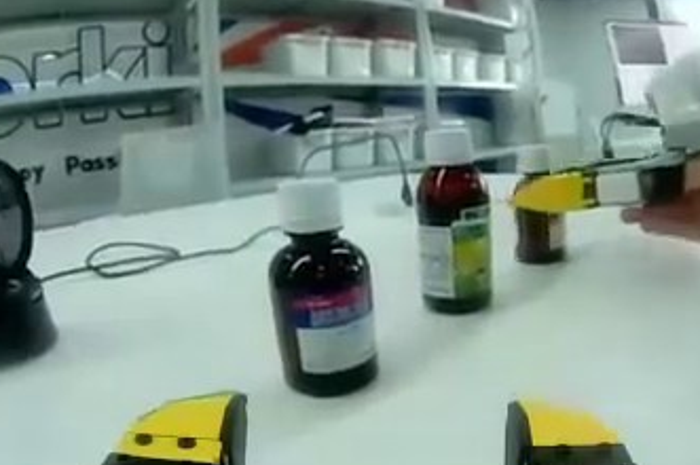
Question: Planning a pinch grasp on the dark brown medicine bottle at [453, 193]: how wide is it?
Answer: approximately 4.6 centimeters

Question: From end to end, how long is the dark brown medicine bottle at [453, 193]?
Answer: approximately 12.5 centimeters

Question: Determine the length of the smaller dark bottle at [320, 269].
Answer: approximately 10.6 centimeters

